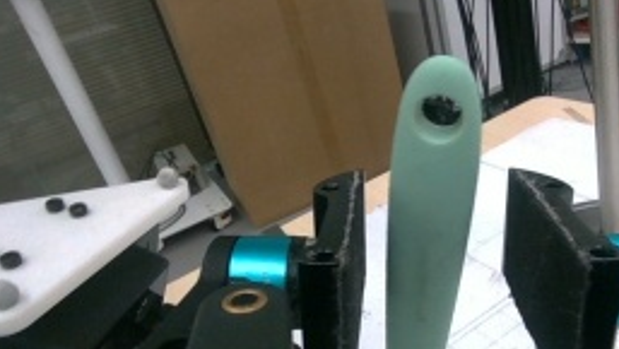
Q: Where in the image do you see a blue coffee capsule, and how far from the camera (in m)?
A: no blue coffee capsule visible
